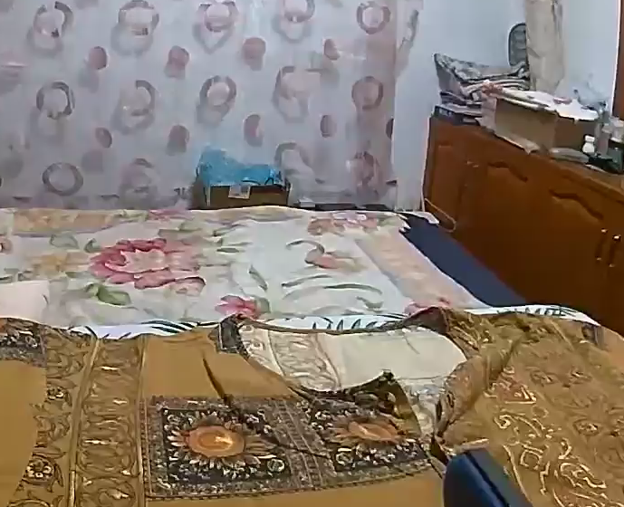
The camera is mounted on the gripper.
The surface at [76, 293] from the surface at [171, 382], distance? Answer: 76.7 cm
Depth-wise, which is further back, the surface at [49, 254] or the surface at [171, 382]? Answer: the surface at [49, 254]
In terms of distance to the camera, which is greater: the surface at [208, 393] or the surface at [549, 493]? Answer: the surface at [208, 393]
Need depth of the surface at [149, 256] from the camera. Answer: 127.1 cm
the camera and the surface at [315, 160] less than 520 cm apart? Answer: yes
